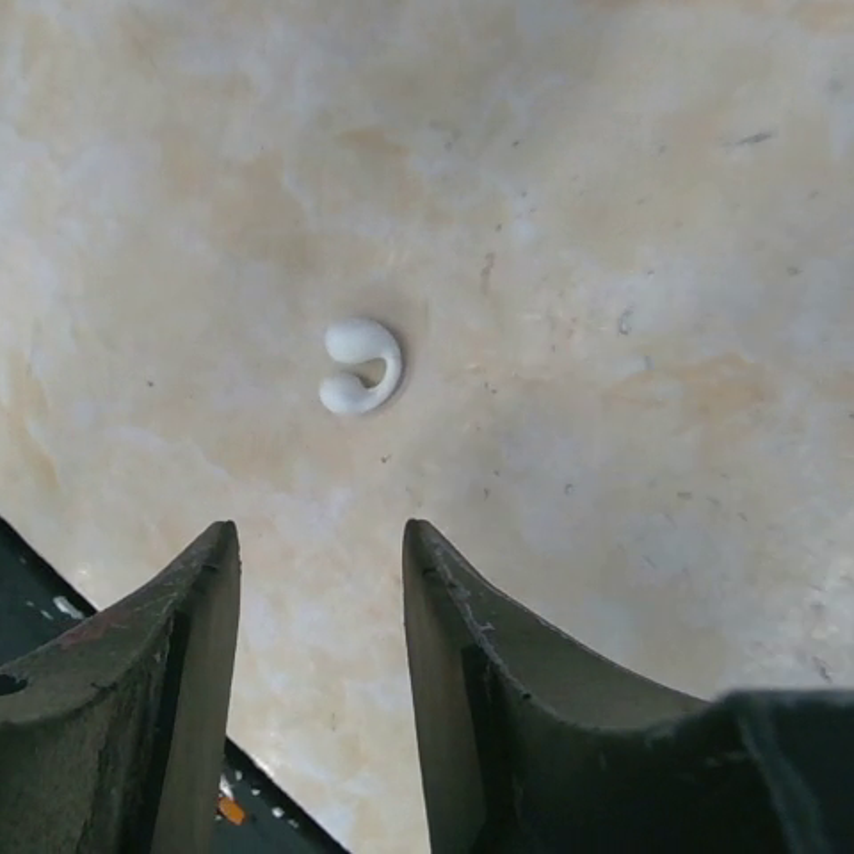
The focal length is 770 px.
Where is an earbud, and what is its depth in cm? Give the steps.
Location: (392, 365)
Edge pixels: (360, 319), (360, 413)
Apparent span = 413 - 319 = 94 px
Actual span: about 2.7 cm
Depth = focal length * actual span / apparent span = 770 * 2.7 / 94 = 22.1 cm
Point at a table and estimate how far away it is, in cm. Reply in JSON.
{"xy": [746, 214], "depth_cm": 18.9}
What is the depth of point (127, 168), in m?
0.250
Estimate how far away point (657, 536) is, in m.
0.202
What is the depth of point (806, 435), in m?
0.188
